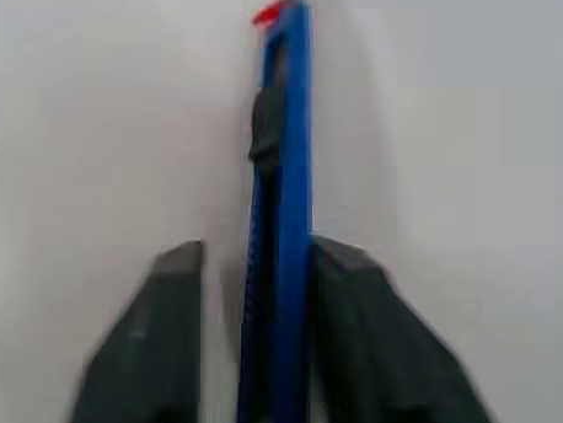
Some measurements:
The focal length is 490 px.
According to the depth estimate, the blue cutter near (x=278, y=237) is nine centimetres from the camera.
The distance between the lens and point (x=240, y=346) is ten centimetres.
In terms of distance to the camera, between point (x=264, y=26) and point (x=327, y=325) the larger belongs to point (x=264, y=26).
